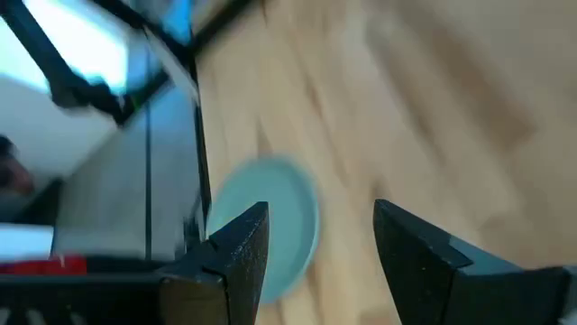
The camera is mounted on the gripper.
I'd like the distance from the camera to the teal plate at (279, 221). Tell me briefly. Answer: Estimated at 377 millimetres.
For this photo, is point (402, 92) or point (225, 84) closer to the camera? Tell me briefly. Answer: Point (402, 92).
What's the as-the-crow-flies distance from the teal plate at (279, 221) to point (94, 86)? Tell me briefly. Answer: About 556 millimetres.
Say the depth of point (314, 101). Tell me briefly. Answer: About 405 millimetres from the camera.
